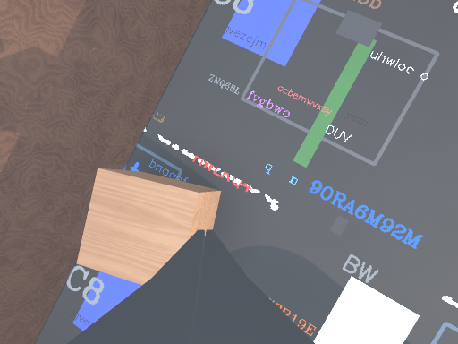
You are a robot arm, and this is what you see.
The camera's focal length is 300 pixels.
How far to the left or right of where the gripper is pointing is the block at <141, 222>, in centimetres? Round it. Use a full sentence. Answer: The lateral move that lines the hand up with the block at <141, 222> is 4 centimetres to the left.
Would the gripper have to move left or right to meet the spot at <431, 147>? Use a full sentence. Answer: Relative to the gripper, the spot at <431, 147> is on the right.
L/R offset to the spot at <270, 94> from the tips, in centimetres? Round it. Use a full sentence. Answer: The lateral shift required before the jaws line up with the spot at <270, 94> is 4 centimetres to the right.
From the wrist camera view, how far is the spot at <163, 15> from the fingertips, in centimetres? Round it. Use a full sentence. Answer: Distance from the claw tips to the spot at <163, 15> is estimated at 43 centimetres.
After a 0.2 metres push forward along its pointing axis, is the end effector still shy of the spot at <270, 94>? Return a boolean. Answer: false
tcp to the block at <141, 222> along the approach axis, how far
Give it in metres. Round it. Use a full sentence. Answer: The forward offset of the block at <141, 222> from the gripper's fingertips along the gripper's pointing direction is 0.04 metres.
